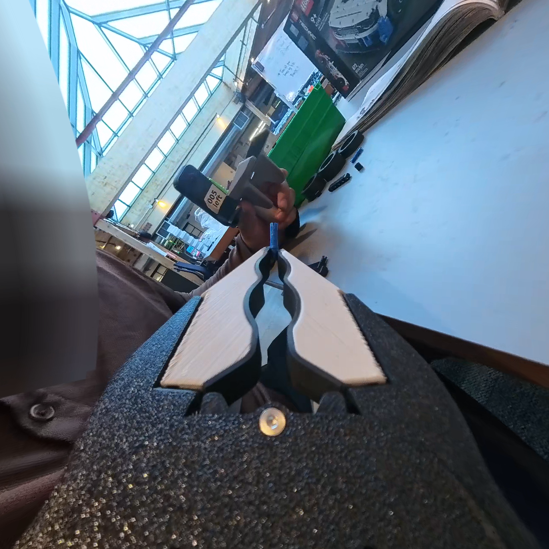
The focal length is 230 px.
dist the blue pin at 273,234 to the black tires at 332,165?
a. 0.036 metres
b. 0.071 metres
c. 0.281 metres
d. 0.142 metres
c. 0.281 metres
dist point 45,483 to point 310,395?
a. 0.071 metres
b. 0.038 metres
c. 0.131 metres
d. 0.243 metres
d. 0.243 metres
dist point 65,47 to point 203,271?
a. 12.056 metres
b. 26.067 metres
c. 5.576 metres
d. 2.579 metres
c. 5.576 metres
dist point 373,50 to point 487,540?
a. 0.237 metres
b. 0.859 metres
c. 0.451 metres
b. 0.859 metres
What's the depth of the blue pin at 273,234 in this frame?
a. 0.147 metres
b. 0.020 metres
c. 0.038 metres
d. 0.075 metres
a. 0.147 metres
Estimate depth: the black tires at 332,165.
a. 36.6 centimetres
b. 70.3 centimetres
a. 36.6 centimetres
